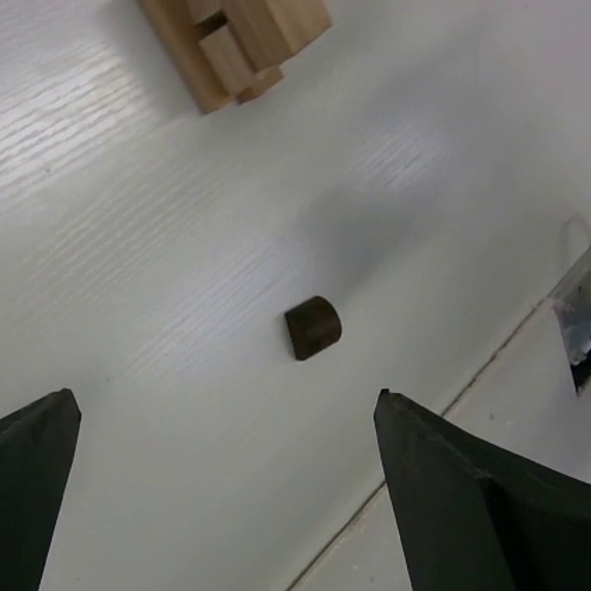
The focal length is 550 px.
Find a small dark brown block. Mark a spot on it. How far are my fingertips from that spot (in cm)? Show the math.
Where the fingertips would meet: pixel (223, 406), depth: about 14.9 cm
Small dark brown block: pixel (313, 327), depth: about 34.8 cm
Forward = object depth - fingertip depth = 34.8 - 14.9 = 19.9 cm
Right of the fingertips: about 4.8 cm
Down from the fingertips: about -2.5 cm
Total distance = sqrt(forward^2 + right^2 + down^2) = sqrt(19.9^2 + 4.8^2 + (-2.5)^2) = 20.6 cm
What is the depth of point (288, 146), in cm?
33.3
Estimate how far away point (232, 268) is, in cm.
32.6
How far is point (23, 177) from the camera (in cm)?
25.6
